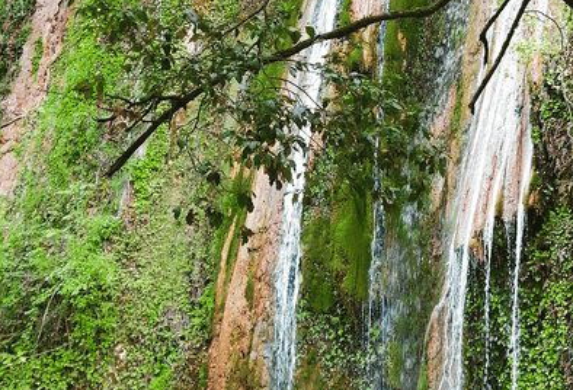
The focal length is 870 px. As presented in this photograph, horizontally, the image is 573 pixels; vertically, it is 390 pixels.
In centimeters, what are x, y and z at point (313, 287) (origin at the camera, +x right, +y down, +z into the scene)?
(32, 112, 1049)

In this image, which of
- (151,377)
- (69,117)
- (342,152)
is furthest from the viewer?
(69,117)

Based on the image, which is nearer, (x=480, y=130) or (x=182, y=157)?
(x=480, y=130)

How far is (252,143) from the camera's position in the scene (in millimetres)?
4550

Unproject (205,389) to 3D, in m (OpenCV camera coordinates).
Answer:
(-1.01, 2.42, 10.70)

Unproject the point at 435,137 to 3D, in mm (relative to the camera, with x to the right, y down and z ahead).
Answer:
(1761, -672, 10495)

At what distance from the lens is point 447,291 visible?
9405 mm

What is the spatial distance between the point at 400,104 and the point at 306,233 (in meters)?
5.82

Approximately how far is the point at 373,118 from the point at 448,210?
5.09 m

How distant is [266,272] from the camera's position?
10.8 meters

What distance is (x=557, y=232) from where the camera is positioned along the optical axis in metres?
9.08

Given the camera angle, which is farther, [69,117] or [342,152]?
[69,117]

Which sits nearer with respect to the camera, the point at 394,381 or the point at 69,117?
the point at 394,381

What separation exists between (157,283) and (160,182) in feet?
5.47

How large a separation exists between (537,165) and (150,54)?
5685 mm

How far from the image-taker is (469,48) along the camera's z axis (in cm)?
1065

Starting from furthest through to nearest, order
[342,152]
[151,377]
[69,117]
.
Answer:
[69,117]
[151,377]
[342,152]

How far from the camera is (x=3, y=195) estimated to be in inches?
561

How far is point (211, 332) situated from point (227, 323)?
1.12 ft

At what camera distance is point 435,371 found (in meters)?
9.15

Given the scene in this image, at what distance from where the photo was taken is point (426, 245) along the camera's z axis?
9.98 metres

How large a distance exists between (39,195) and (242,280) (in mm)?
4529

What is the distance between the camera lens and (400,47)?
1136 cm
